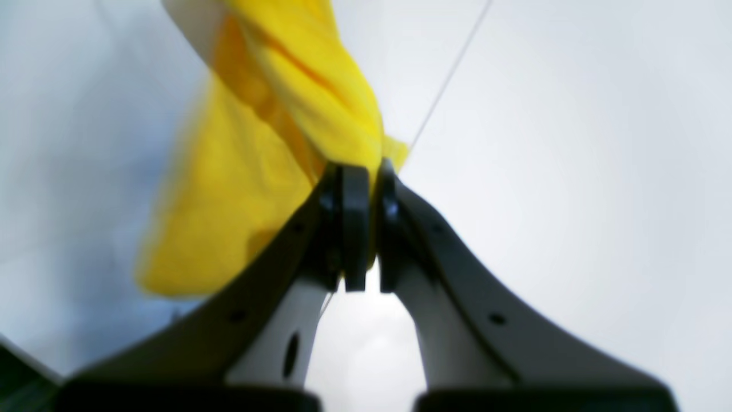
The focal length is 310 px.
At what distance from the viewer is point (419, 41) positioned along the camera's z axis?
9.25 inches

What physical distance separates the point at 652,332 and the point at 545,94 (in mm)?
227

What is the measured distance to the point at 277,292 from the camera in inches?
2.49

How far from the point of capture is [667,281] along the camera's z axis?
0.27 metres

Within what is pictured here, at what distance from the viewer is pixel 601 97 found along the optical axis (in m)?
0.25

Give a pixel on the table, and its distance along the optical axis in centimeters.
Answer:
(572, 171), 25.1 centimeters

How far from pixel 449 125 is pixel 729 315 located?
12.22 inches

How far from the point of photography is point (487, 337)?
52 mm

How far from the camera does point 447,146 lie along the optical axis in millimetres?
241

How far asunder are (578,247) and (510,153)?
0.321 ft

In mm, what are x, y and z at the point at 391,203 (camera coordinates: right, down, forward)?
(7, -1, 92)

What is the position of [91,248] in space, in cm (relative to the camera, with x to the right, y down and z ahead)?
(-20.2, 3.1, 22.8)

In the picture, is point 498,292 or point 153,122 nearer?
point 498,292

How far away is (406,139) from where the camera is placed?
0.779 ft

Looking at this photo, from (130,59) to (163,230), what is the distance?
12.3 centimetres

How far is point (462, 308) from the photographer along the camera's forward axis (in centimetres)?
5.8

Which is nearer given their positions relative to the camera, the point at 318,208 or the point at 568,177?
the point at 318,208

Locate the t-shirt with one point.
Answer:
[241,189]
